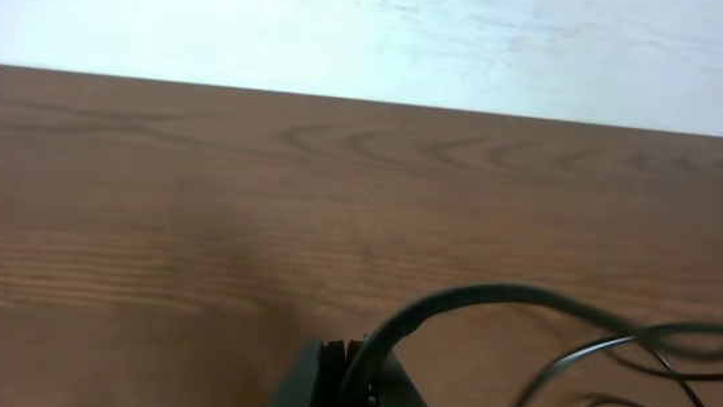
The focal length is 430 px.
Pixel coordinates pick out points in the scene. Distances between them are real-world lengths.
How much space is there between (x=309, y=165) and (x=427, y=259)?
0.187 m

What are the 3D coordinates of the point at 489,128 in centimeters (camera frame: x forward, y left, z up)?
(66.5, -19.5, 11.4)

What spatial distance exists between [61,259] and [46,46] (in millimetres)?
335

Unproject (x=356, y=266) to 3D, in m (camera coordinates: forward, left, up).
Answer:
(0.453, 0.006, -0.066)

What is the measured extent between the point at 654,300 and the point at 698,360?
0.229 ft

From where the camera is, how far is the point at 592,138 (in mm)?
700

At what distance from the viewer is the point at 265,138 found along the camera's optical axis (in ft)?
1.836

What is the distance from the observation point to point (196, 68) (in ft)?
1.947

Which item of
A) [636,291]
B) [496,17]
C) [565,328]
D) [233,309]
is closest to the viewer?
[233,309]

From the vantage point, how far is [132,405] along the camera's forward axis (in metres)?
0.326

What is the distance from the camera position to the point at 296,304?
0.410m

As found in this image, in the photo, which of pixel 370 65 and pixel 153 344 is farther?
pixel 370 65

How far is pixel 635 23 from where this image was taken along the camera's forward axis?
0.600 metres

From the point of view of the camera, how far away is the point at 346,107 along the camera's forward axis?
2.083 ft

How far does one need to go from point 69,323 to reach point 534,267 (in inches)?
18.60

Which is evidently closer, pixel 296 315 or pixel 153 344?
pixel 153 344

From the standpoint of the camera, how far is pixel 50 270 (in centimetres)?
38.9

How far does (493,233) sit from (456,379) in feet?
0.635

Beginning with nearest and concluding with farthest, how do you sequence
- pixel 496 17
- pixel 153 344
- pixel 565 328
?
1. pixel 153 344
2. pixel 565 328
3. pixel 496 17

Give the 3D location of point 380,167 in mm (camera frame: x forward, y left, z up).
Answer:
(561, -23, 47)

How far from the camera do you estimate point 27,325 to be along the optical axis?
352mm

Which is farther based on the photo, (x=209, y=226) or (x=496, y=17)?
(x=496, y=17)

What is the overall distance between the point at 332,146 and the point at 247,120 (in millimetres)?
120
